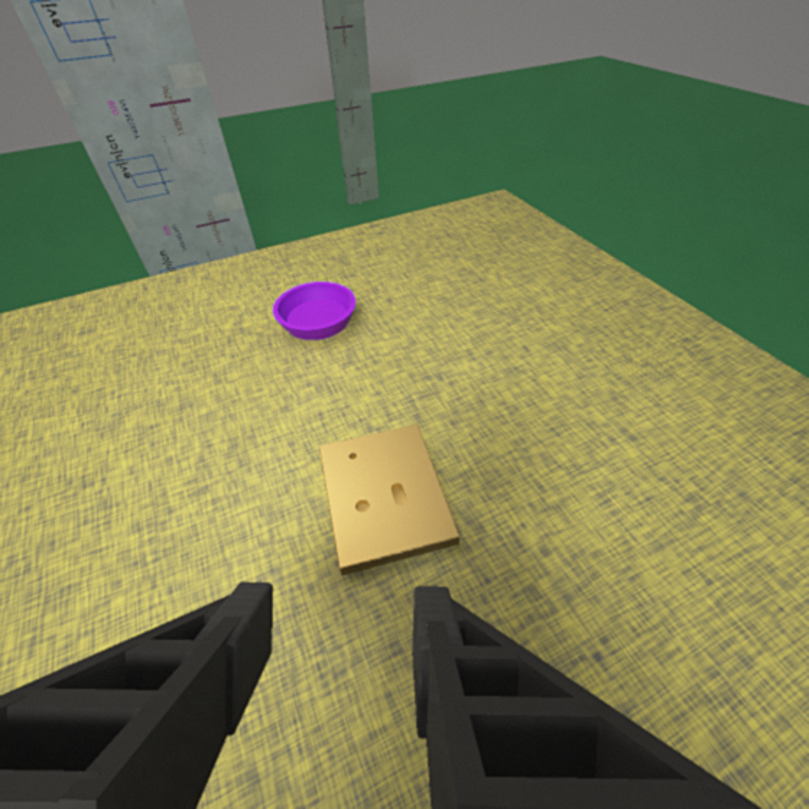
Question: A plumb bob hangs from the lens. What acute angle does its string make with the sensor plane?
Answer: 47 deg

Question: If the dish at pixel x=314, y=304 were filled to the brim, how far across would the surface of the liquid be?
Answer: 6 cm

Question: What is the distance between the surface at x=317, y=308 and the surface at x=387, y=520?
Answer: 21 cm

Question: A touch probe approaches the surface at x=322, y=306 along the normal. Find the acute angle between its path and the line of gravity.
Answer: 1 deg

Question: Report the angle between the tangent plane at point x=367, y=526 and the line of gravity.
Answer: 90 deg

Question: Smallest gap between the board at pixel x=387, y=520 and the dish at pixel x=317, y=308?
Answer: 10 cm

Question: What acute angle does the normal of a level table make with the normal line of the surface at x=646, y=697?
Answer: 0 deg

